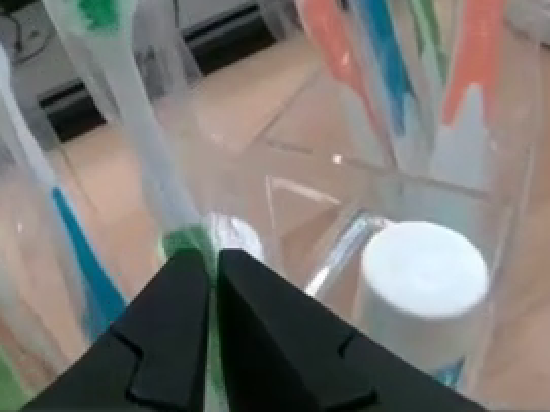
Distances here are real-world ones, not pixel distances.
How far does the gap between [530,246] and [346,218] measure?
0.063m

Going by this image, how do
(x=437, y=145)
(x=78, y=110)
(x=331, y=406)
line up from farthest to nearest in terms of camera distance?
(x=78, y=110), (x=437, y=145), (x=331, y=406)

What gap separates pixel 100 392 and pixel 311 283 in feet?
0.609

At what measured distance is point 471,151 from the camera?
0.611ft

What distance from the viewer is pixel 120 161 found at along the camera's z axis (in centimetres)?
30.2

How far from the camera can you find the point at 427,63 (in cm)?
19.8

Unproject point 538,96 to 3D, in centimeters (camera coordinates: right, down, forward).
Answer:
(10.8, -4.7, 29.6)

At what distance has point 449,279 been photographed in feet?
0.421

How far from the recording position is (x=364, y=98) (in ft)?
0.664

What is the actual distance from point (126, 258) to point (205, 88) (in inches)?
4.38

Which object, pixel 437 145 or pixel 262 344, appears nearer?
pixel 262 344

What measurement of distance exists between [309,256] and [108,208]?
9.4 cm

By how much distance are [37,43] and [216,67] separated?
1.858 metres

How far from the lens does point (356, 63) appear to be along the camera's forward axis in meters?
0.199

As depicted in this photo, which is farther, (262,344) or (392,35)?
(392,35)

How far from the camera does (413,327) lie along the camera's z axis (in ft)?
0.410

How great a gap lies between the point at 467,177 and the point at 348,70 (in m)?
0.045

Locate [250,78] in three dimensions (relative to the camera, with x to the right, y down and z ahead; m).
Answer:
(-0.013, -0.066, 0.337)

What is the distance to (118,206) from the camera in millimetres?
283

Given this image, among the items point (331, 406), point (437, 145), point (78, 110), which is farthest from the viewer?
point (78, 110)

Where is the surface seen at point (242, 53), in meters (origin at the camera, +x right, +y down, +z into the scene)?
(-0.018, -0.081, 0.348)

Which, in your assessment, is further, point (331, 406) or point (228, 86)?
point (228, 86)

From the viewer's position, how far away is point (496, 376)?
221 millimetres
